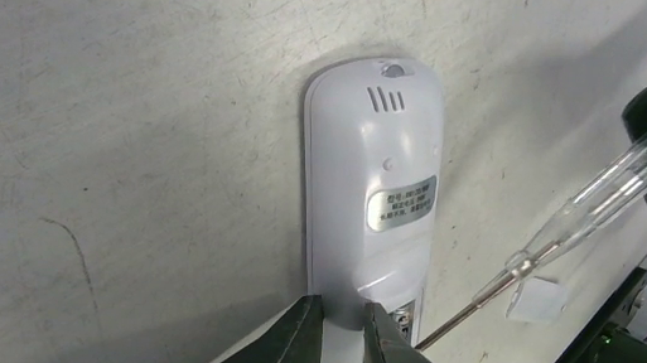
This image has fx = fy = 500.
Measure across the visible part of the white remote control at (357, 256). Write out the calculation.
Actual size: about 4.0 cm
Edges: (305, 256), (429, 256)
Apparent size = 429 - 305 = 124 px
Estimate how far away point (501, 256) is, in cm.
24.8
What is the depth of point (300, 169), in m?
0.137
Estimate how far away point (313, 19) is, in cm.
12.1
